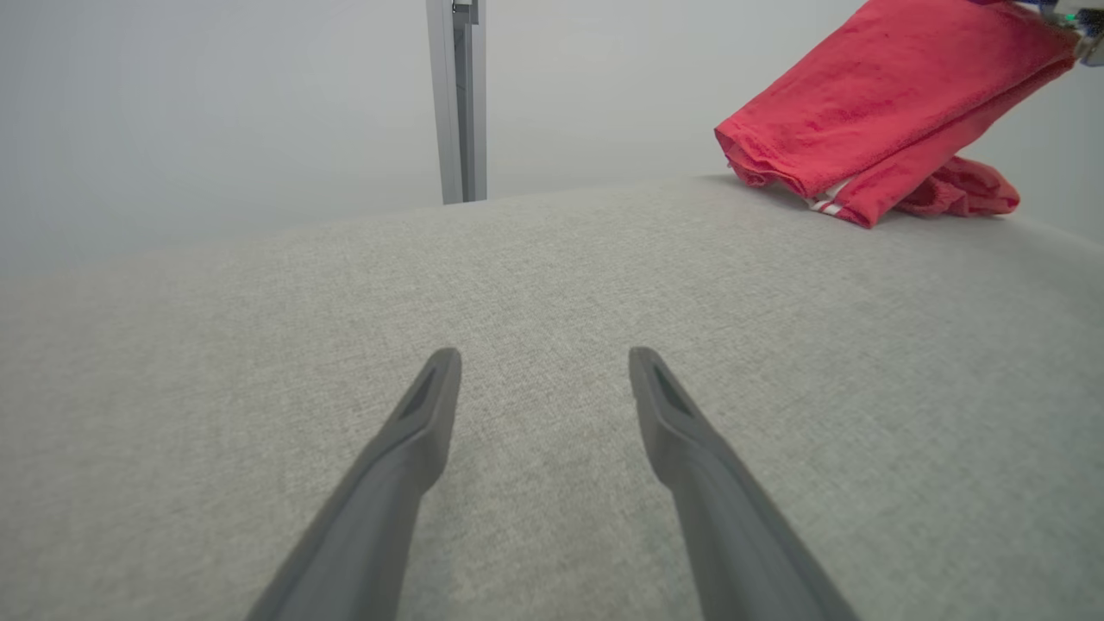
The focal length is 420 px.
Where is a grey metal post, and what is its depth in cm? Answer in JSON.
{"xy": [457, 96], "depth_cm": 52.2}
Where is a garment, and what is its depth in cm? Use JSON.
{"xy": [871, 121], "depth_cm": 30.0}
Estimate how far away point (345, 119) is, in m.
0.47
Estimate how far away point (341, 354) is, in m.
0.15
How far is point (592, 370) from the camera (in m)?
0.15
